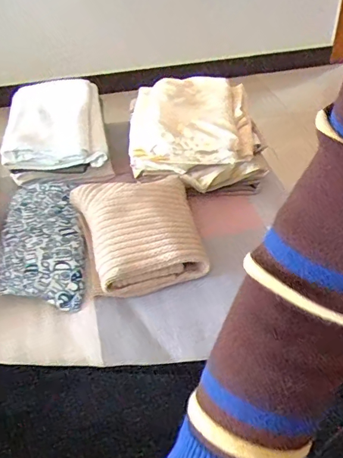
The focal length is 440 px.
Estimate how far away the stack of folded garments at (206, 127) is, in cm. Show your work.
Edge pixels: (128, 148), (264, 148)
Real size ~ 27.8 cm
Size in the image = 264 - 128 = 136 px
Depth = focal length * real size / size in the image = 440 * 27.8 / 136 = 89.9 cm
